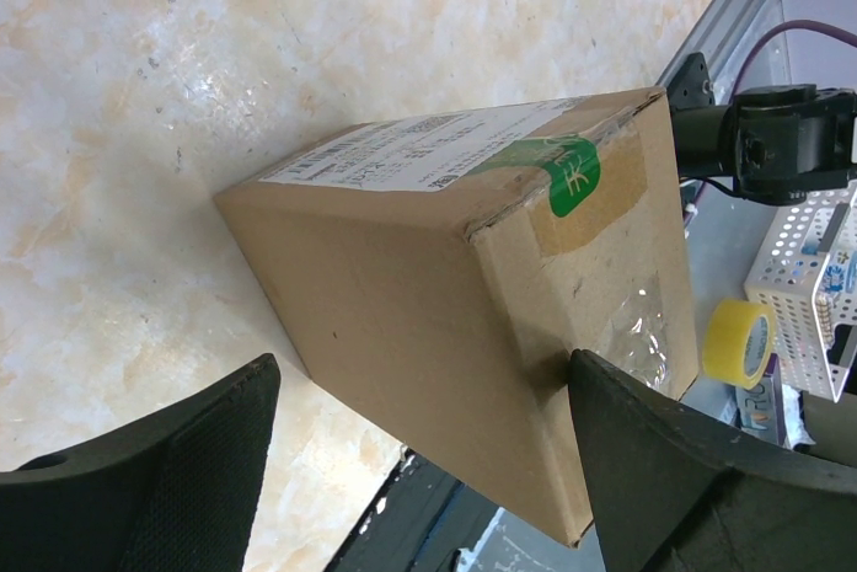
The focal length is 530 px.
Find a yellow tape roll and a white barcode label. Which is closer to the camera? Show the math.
Yellow tape roll: pixel (737, 345), depth ≈ 62.6 cm
White barcode label: pixel (411, 154), depth ≈ 19.0 cm
Depths: 19.0 < 62.6
Answer: white barcode label
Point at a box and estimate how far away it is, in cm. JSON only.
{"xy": [461, 239], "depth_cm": 12.2}
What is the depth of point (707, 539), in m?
0.077
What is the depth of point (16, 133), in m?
0.201
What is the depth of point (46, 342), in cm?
21.9
